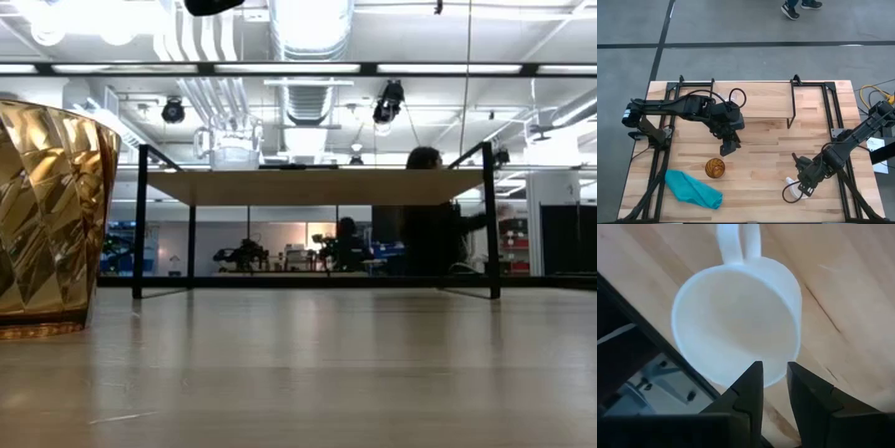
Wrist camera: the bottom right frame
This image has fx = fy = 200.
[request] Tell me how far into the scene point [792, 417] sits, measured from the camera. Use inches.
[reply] The depth is 10.5 inches.
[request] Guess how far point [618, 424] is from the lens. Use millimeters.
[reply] I'd say 35 millimeters.
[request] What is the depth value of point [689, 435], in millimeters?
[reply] Looks like 36 millimeters.
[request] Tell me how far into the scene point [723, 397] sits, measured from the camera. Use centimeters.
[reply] Maybe 6.7 centimeters.
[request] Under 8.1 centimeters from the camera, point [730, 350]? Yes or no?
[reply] no
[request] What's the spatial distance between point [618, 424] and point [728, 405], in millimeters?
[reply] That's roughly 31 millimeters.
